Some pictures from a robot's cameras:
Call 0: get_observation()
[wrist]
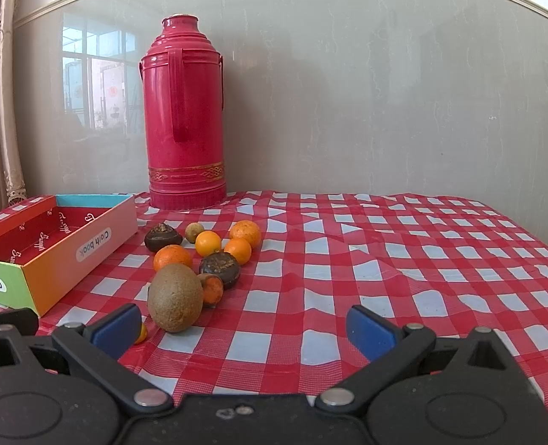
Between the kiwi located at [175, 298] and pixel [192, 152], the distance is 0.344 metres.
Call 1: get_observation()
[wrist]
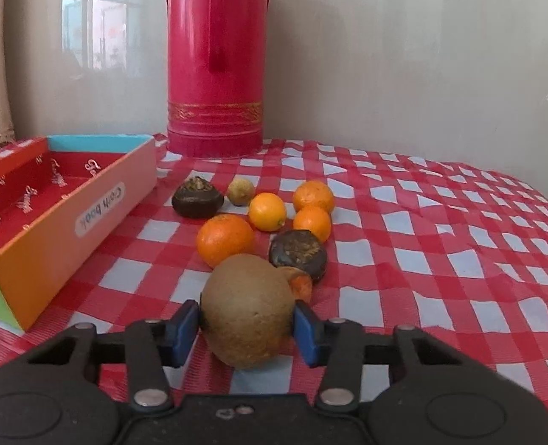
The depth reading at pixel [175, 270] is 0.219 metres.
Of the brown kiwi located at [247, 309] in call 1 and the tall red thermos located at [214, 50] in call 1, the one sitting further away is the tall red thermos.
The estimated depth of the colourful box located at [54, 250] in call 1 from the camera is 0.170 metres.
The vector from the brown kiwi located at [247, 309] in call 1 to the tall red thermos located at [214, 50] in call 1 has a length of 0.332 metres.
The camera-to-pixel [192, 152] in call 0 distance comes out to 0.516 metres.
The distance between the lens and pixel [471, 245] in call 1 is 0.277 metres.
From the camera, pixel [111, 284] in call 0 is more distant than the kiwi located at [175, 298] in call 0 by 0.078 metres.
